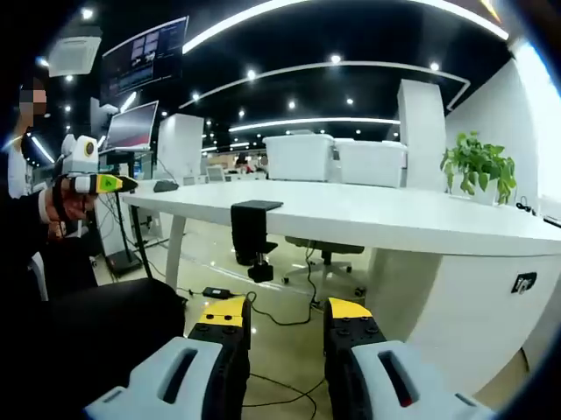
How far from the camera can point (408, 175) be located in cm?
241.9

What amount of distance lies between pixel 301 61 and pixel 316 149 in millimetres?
2637

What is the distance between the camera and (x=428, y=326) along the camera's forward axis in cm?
14.5

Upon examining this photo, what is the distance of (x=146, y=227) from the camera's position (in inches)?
76.55

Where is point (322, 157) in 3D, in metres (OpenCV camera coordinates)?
(0.185, -0.304, 1.020)

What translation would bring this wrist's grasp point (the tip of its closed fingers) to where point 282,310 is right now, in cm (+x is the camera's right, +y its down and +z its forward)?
(-5.4, 53.6, 86.2)

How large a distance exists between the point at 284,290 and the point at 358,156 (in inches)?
38.71

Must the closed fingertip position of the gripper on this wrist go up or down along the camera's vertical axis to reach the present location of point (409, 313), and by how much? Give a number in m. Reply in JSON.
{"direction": "down", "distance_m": 0.081}

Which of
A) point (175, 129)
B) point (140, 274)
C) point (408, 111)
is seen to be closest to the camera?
point (140, 274)

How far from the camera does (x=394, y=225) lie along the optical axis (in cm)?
15.3

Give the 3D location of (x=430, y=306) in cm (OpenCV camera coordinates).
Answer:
(16.1, 11.0, 14.4)

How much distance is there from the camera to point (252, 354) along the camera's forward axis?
2.124 ft

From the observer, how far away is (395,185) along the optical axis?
2.951 ft

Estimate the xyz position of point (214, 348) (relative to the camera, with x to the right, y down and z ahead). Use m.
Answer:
(-0.029, 0.053, 0.052)

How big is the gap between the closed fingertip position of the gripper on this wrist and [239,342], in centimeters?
7.4

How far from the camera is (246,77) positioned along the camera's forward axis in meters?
2.881

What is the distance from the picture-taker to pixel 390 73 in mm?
2294

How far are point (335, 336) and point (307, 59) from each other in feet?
11.473

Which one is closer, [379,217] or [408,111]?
[379,217]

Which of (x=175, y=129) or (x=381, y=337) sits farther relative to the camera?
(x=175, y=129)

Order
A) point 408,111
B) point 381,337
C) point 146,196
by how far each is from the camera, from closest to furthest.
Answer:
point 381,337, point 146,196, point 408,111

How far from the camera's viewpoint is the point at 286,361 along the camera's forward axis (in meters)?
0.619

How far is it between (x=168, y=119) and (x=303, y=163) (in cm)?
504.3

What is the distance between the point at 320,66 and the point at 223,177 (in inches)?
105.69

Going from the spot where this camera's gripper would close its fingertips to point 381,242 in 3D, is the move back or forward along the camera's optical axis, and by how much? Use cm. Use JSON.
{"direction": "forward", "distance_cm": 3.1}

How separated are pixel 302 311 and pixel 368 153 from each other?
0.975 meters

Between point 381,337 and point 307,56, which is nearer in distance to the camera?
point 381,337
